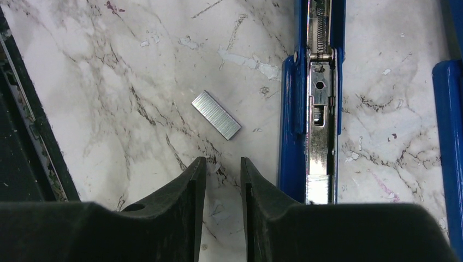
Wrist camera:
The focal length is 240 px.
**How far does the hand have to reach forward to get level with the blue stapler at 312,68?**
23 mm

**Please say distance from gripper finger tip until the short ribbed silver-grey strip at 205,103.**
40 mm

**Is the blue stapler at 312,68 sitting left or right of the fingertips?**
right

